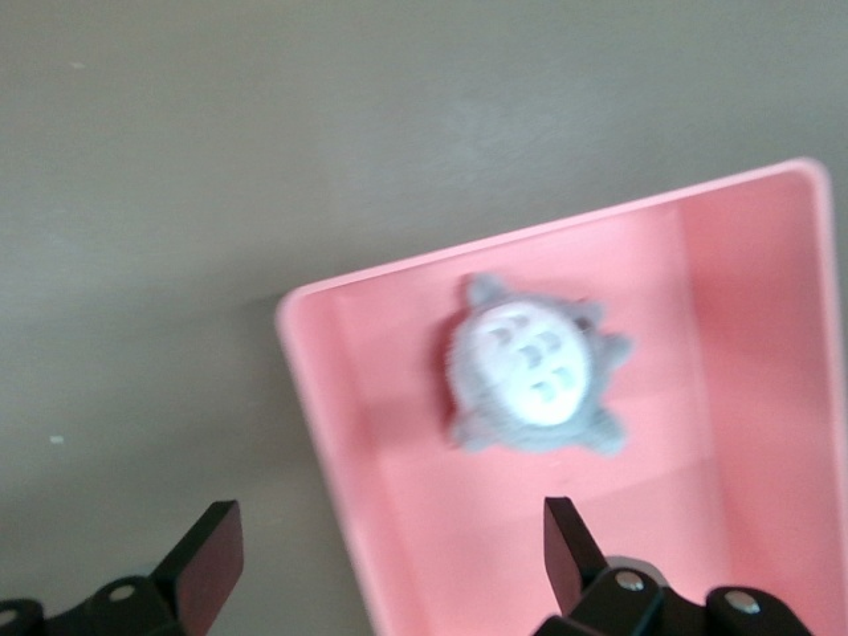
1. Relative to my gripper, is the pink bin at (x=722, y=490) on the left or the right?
right
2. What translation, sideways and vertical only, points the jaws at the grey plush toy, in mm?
65 right and 26 up
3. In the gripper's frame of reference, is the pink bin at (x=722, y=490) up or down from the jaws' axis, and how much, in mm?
80 down
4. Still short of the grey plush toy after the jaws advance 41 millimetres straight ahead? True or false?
true
